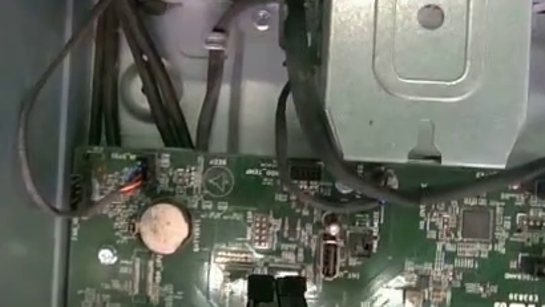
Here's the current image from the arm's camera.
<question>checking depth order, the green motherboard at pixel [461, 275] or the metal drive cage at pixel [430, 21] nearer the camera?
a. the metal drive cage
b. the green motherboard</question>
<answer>a</answer>
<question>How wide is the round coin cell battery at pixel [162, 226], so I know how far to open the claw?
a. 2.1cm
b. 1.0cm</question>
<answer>a</answer>
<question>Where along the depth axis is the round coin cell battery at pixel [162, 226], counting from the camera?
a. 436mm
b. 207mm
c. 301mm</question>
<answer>b</answer>
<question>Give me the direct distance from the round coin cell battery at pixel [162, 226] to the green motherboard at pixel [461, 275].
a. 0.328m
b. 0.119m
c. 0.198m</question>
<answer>b</answer>
